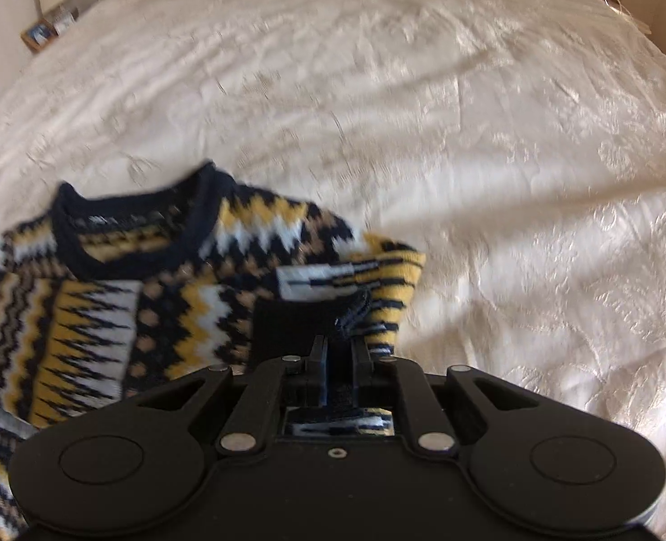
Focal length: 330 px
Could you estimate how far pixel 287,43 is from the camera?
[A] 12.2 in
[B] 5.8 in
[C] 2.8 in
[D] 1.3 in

[A] 12.2 in

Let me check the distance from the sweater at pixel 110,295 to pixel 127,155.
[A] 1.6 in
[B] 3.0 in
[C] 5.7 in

[C] 5.7 in

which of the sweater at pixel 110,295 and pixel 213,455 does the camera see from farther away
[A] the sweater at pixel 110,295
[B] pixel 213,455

[A] the sweater at pixel 110,295

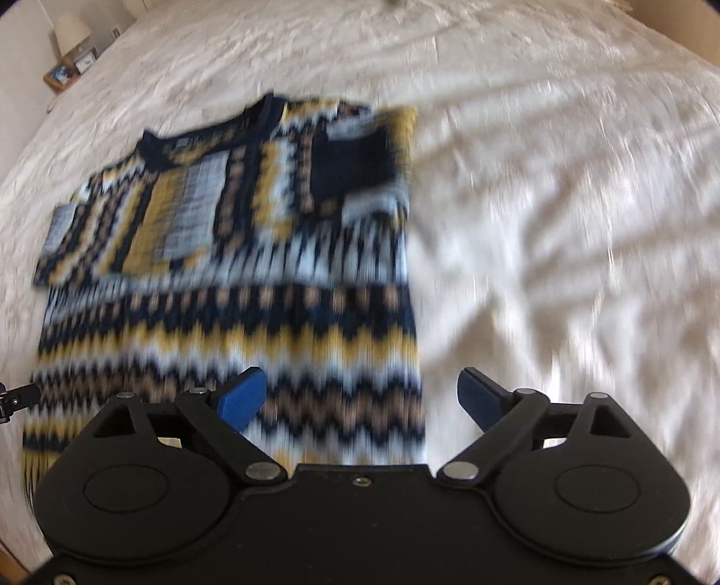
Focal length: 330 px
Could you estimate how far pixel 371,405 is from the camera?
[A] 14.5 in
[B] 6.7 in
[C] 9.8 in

[B] 6.7 in

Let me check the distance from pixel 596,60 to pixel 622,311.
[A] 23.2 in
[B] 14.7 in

[B] 14.7 in

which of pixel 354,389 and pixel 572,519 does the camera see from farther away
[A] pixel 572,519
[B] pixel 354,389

[B] pixel 354,389

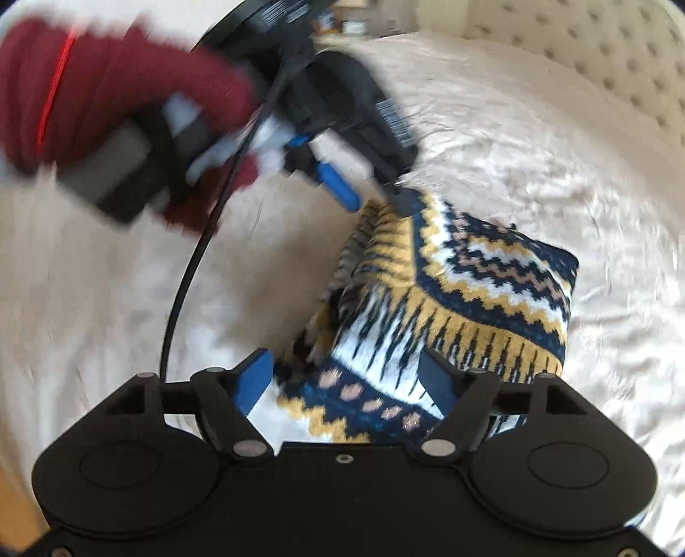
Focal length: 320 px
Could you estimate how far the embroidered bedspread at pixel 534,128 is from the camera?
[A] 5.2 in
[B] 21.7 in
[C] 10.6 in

[B] 21.7 in

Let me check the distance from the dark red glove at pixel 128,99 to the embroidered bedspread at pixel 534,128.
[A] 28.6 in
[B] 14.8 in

[A] 28.6 in

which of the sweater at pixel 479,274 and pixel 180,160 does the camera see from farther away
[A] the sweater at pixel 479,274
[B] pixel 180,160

[A] the sweater at pixel 479,274

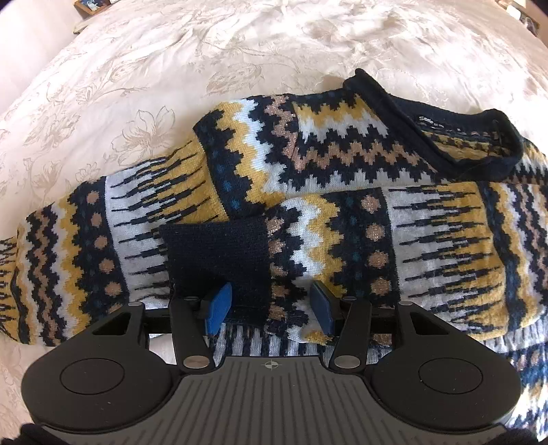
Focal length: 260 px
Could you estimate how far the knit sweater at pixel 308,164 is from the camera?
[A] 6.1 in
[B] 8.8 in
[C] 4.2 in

[A] 6.1 in

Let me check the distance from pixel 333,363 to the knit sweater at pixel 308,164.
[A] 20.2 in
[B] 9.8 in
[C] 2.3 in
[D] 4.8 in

[D] 4.8 in

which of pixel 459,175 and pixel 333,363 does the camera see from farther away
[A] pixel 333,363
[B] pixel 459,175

[B] pixel 459,175

